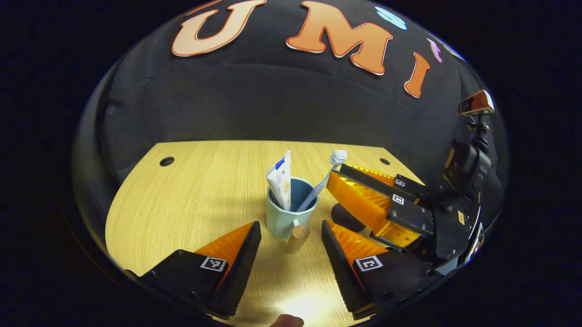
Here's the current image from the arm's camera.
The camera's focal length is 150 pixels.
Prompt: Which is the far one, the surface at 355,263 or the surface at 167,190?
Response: The surface at 167,190, it's more distant.

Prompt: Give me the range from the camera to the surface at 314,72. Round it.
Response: Maybe 15in.

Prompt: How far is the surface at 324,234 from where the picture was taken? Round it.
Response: The depth is 5in.

